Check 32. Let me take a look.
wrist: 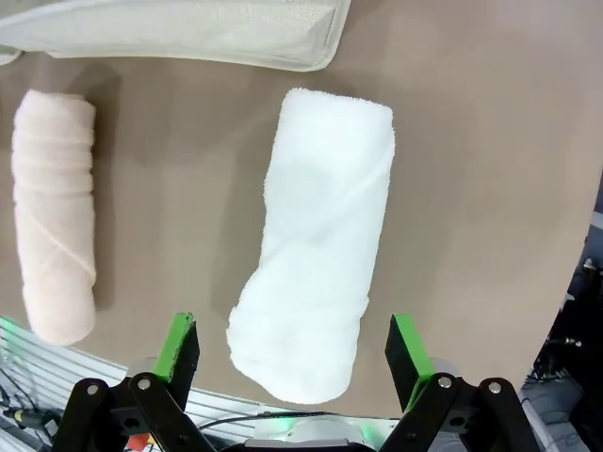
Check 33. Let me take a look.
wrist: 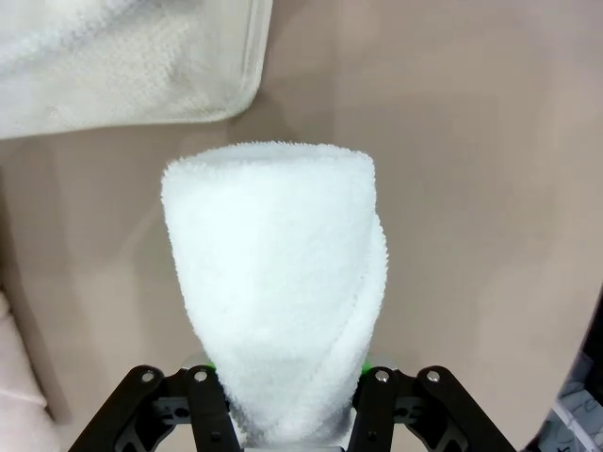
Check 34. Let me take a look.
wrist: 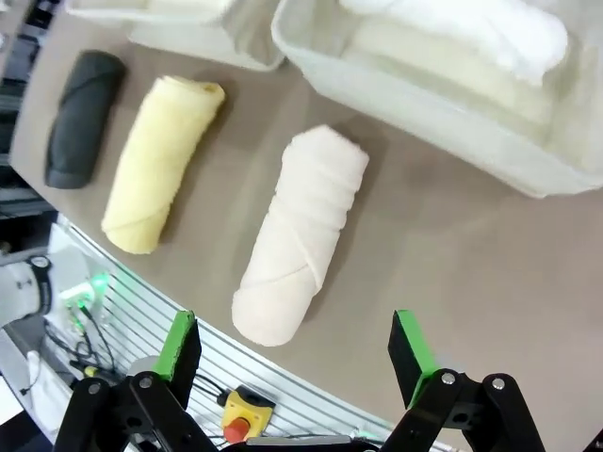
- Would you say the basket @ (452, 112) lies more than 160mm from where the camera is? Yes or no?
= Yes.
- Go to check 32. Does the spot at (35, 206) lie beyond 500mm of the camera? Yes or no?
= No.
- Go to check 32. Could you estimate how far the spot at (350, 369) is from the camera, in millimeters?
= 243
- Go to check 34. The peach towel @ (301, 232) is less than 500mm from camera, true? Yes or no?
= Yes.
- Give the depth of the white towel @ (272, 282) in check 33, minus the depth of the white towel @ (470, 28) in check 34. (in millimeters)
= -141
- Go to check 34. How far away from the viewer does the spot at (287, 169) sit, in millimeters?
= 298
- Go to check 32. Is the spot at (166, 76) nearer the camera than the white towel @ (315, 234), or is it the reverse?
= white towel @ (315, 234)
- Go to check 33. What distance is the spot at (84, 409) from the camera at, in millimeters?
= 224
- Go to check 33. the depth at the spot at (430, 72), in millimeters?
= 157
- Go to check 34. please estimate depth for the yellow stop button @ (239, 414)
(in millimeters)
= 534
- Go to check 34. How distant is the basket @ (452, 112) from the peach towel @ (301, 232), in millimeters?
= 161
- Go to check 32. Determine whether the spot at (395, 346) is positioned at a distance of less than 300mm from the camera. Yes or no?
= Yes.
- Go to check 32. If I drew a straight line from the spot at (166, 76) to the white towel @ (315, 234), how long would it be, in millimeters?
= 177
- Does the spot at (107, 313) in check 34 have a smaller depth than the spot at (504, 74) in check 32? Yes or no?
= No.
